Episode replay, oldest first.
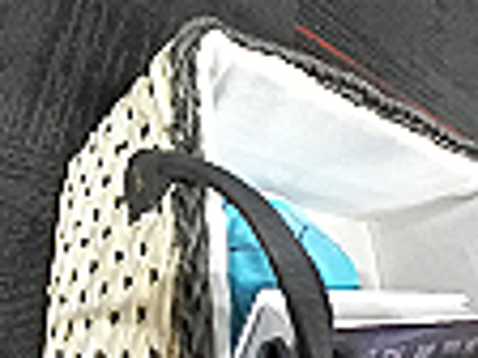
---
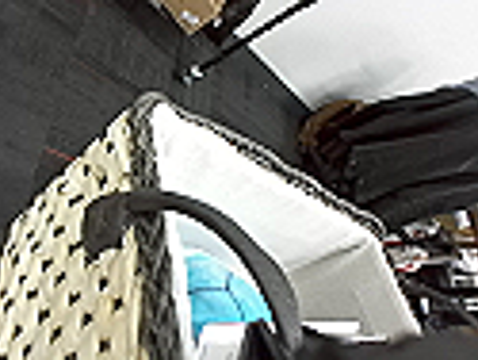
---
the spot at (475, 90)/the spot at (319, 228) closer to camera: the spot at (319, 228)
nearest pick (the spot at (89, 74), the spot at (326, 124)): the spot at (89, 74)
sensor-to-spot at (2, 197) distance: 776 millimetres
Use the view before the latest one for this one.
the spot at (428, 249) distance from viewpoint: 412 millimetres
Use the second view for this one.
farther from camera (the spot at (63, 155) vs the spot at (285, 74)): the spot at (285, 74)
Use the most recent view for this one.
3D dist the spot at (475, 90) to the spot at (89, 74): 2042 millimetres
